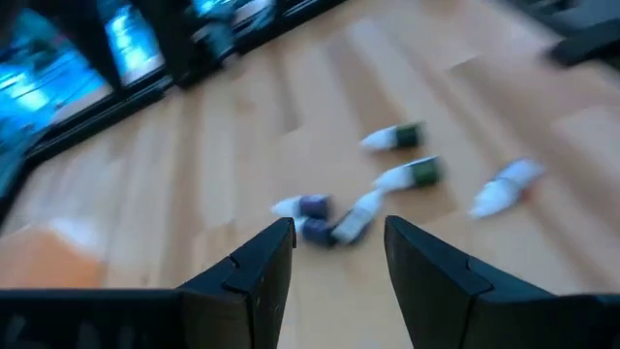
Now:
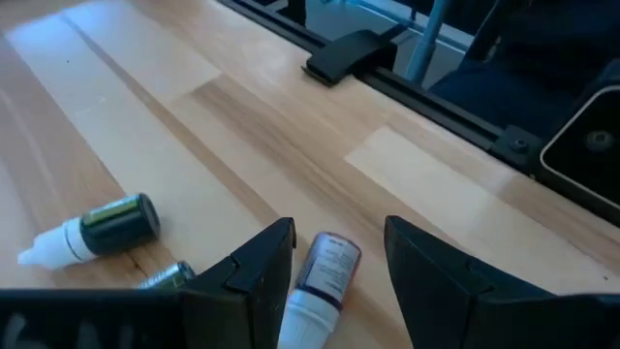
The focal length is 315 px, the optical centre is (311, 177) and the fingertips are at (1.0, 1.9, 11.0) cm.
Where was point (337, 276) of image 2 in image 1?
[516, 188]
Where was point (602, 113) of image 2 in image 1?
out of view
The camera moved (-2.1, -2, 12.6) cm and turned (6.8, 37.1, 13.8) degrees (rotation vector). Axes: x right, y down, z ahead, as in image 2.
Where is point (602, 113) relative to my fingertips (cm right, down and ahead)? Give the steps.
In image 1: out of view, so can't triangulate
Estimated depth ≈ 11.5 cm
Right of the camera = (x - centre x) · depth / focal length = (602 - 311) · 11.5 / 315 = 10.6 cm
Down from the camera = (y - centre y) · depth / focal length = (113 - 177) · 11.5 / 315 = -2.3 cm
From the fingertips = (right, down, depth) - fingertips = (10.6, -2.3, 11.5) - (1.0, 1.9, 11.0) = (9.6, -4.2, 0.5) cm
Between the fingers? no
